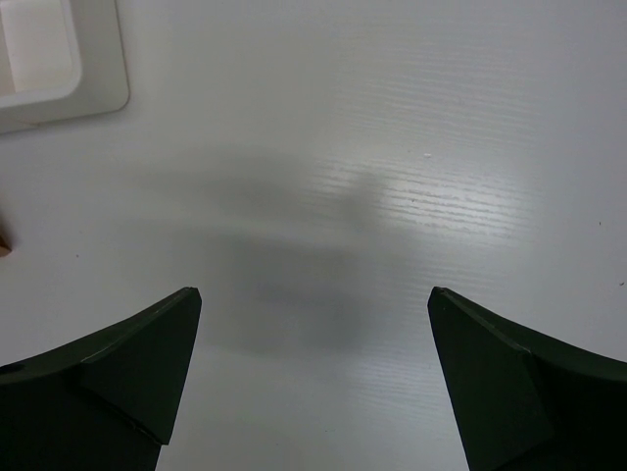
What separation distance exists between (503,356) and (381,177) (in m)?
0.17

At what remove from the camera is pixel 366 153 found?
0.24m

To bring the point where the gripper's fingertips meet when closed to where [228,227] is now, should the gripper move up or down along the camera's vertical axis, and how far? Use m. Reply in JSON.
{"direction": "up", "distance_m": 0.030}

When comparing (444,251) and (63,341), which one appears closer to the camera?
(444,251)

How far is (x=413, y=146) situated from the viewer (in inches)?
9.41

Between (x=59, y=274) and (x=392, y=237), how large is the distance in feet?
0.77

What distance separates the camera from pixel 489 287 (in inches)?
9.55

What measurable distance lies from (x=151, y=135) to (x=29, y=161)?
9.2 centimetres

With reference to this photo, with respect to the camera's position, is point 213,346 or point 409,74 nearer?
point 409,74

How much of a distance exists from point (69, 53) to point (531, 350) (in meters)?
0.31

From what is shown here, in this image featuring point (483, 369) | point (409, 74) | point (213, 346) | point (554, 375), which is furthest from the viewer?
point (213, 346)

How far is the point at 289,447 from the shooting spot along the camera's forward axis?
0.27m

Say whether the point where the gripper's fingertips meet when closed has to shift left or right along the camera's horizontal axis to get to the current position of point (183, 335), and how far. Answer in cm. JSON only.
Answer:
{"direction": "left", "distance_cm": 4.4}

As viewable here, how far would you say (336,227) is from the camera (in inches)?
9.80

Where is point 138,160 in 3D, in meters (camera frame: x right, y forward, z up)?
(-0.123, 0.258, 0.054)

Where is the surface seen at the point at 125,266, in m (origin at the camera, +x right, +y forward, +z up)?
(-0.136, 0.267, -0.018)

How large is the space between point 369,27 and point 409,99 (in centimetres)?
5.0

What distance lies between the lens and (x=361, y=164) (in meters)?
0.24

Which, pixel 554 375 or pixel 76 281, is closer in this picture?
pixel 554 375

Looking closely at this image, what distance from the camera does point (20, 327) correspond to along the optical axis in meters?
0.28

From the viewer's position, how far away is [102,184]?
0.862ft

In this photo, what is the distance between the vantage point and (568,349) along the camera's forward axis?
0.281 ft

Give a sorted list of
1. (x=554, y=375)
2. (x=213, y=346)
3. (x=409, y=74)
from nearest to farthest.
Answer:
(x=554, y=375), (x=409, y=74), (x=213, y=346)

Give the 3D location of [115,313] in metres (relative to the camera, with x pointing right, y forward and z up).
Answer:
(-0.146, 0.271, -0.052)

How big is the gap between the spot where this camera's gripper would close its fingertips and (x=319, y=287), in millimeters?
105

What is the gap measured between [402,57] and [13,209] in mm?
286

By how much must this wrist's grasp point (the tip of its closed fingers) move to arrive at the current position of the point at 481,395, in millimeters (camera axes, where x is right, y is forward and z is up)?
(46, -46, -20)
